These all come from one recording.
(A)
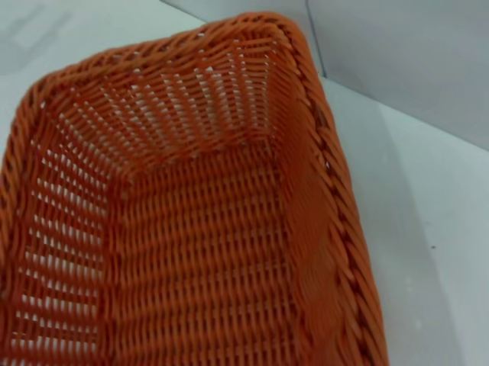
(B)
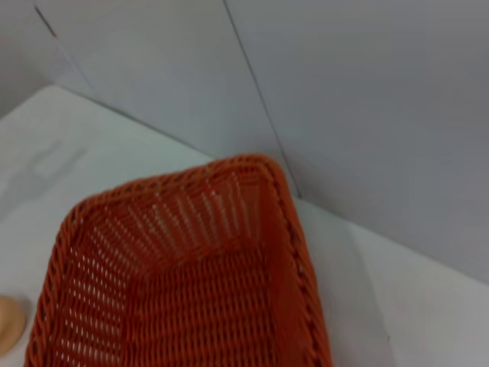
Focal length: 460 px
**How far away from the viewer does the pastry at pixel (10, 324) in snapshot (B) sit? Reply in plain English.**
I'd say 45.4cm.

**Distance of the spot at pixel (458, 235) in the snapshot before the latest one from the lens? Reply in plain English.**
I'd say 28.6cm.

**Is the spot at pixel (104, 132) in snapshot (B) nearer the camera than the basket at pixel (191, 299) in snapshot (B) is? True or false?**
false

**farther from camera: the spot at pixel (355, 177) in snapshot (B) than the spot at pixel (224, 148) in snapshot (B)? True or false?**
false

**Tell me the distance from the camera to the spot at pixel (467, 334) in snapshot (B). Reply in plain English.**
Its depth is about 33.5cm.

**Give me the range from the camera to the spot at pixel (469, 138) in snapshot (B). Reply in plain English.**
Depth: 26.2cm.

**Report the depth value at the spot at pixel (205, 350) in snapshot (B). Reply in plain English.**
I'd estimate 38.3cm.

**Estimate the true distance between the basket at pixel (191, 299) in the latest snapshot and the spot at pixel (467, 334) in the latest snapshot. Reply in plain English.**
The distance is about 22.6cm.

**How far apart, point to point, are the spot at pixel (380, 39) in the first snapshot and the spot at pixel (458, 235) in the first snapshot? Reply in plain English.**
approx 13.0cm

